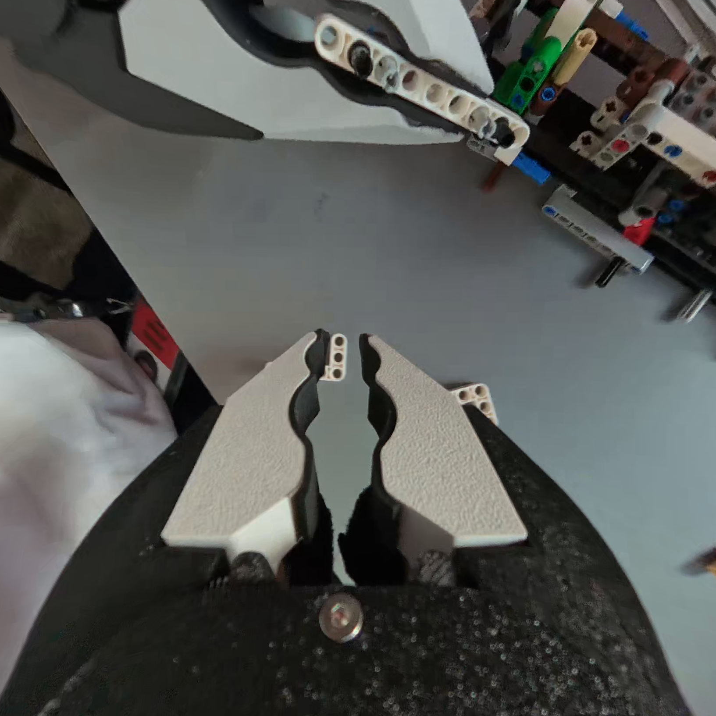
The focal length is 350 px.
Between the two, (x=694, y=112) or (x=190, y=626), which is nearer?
(x=190, y=626)

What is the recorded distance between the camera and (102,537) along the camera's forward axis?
6.1 centimetres

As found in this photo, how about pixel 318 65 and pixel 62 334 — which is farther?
pixel 62 334

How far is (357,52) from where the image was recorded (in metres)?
0.094

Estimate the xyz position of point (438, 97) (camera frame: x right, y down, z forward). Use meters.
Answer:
(0.023, -0.074, 0.107)

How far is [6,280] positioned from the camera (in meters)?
0.369

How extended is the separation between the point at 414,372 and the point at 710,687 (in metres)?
0.230

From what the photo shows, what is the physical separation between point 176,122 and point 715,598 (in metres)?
0.307

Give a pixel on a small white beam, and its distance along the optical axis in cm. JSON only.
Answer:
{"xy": [337, 357], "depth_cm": 17.5}

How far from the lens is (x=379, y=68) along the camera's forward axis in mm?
99

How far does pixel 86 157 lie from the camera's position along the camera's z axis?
0.608ft

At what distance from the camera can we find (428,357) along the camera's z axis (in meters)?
0.180

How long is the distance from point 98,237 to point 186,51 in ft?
1.057

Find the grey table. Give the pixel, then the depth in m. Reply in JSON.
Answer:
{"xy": [245, 234], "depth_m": 0.183}

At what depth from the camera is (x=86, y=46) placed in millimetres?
102

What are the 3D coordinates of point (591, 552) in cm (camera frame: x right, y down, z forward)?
(4.0, 3.4, 6.1)

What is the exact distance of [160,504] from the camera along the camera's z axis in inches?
2.63

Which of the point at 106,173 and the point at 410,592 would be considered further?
the point at 106,173
